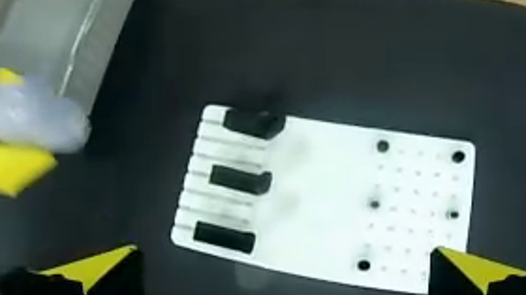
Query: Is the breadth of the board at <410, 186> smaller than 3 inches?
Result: no
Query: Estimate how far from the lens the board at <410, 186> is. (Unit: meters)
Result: roughly 0.379 meters
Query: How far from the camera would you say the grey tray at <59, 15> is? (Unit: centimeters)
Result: roughly 53.9 centimeters
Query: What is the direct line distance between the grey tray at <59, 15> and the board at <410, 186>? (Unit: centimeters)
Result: roughly 56.8 centimeters
